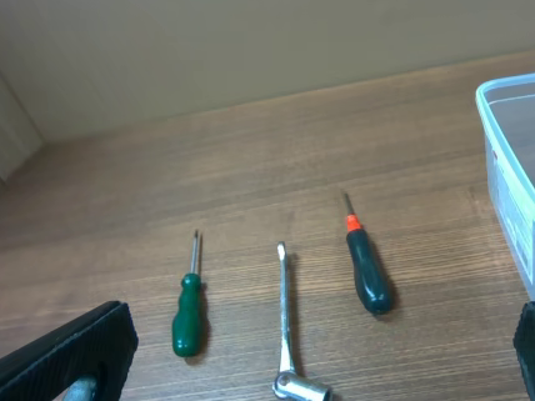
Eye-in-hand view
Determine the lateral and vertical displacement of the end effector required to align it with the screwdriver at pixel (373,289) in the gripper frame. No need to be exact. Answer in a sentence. The sideways and vertical offset from the gripper's axis to the screwdriver at pixel (373,289) is 3cm to the right and 12cm down.
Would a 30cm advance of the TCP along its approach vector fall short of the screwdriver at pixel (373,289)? no
